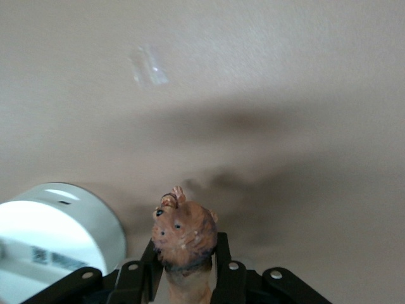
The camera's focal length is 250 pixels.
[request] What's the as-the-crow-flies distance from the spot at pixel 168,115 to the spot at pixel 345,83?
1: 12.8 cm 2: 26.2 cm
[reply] 1
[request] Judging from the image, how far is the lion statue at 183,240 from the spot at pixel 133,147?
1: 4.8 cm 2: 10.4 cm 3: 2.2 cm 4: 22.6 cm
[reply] 2
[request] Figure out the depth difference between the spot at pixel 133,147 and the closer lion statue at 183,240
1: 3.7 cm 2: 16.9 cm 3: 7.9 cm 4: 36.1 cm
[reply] 3
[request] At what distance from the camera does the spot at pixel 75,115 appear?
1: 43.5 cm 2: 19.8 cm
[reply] 2
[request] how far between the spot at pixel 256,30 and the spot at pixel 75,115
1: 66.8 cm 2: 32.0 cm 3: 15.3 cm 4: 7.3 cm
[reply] 3
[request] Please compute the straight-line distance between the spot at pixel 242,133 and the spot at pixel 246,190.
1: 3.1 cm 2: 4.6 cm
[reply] 2
